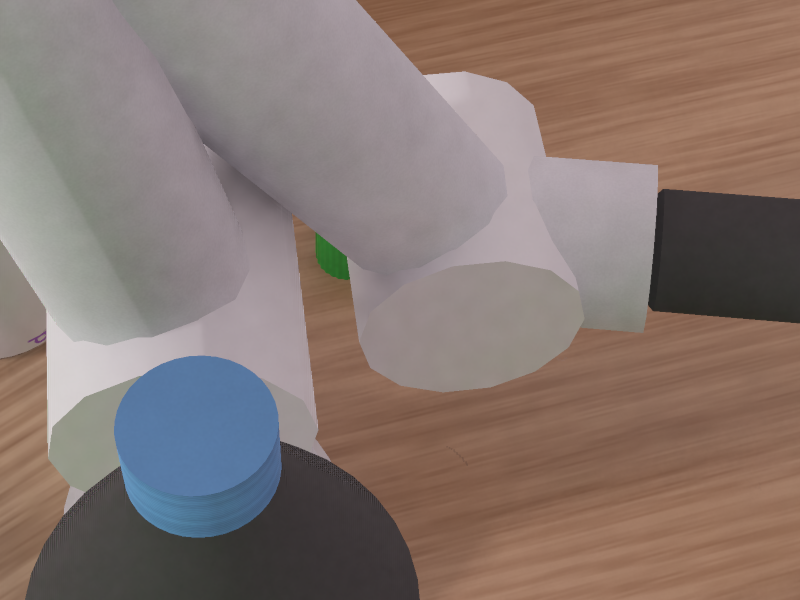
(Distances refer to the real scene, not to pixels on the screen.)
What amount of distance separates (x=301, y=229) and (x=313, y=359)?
0.069 meters

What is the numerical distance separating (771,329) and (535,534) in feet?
0.474

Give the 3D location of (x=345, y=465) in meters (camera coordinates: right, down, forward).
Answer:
(-0.022, 0.066, 0.651)

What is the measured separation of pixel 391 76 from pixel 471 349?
13.5 cm

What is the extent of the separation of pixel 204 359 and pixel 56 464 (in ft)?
0.609

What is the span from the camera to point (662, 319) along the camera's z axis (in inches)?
27.41

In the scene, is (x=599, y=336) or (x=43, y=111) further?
(x=599, y=336)

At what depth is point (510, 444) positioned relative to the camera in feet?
2.160

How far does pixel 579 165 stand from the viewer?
1.872 ft

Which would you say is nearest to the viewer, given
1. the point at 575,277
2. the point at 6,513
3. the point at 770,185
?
the point at 575,277

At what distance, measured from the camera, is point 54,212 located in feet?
1.328

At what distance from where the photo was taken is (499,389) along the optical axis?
67.3cm

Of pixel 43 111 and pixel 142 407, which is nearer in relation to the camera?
pixel 142 407

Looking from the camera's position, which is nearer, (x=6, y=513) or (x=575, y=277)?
(x=575, y=277)

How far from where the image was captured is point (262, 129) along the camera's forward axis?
0.440 metres

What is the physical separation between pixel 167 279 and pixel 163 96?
54 mm

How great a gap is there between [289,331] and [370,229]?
48 mm

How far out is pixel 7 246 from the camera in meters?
0.437

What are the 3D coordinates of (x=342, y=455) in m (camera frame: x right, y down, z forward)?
(-0.023, 0.062, 0.653)

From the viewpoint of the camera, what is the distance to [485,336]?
0.568 metres

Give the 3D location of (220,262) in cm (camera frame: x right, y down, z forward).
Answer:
(-5.0, -1.0, 45.3)

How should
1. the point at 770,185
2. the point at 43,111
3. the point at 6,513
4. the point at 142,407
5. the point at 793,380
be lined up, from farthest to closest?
the point at 770,185 > the point at 793,380 > the point at 6,513 > the point at 43,111 > the point at 142,407

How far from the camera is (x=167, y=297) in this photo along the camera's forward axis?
44.3 cm
